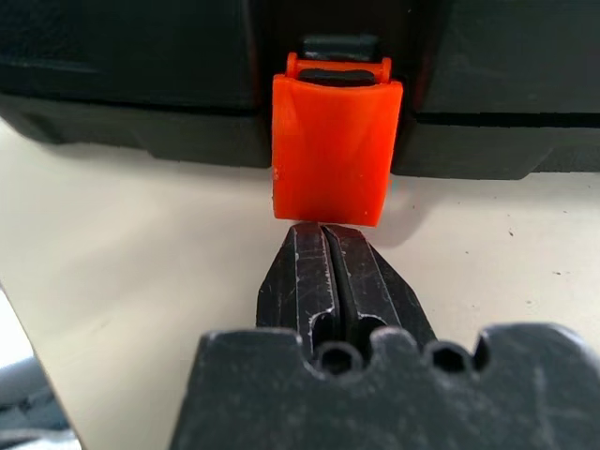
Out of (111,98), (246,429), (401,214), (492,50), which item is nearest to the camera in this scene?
(246,429)

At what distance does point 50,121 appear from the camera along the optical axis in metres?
0.109

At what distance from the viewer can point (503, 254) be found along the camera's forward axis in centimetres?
10.5

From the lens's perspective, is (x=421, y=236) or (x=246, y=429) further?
(x=421, y=236)

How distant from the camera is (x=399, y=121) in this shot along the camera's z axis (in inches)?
3.50

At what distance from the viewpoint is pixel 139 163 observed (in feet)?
0.441

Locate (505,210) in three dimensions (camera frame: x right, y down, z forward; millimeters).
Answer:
(62, -4, 110)

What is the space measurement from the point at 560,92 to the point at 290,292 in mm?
66

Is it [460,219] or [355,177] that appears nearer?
[355,177]

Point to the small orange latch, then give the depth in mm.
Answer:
(330,150), 79 mm

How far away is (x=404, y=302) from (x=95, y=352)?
0.086 metres

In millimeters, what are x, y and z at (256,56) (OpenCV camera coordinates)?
(-8, -34, 76)

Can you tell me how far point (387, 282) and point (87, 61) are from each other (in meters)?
0.081

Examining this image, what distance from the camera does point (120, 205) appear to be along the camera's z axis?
126 mm

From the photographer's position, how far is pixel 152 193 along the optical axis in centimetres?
12.8

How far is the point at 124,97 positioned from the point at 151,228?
4.5 cm

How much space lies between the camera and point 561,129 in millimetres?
80

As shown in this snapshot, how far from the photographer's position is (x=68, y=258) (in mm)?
117
